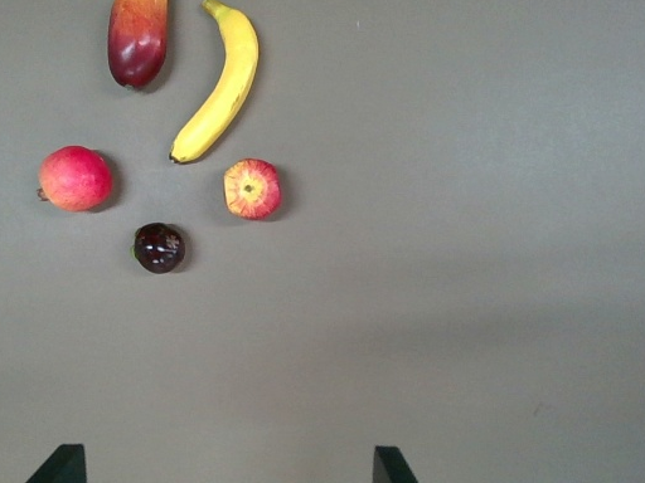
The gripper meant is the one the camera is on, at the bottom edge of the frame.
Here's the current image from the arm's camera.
distance from fingertips to the apple at <252, 189>?
16.3 in
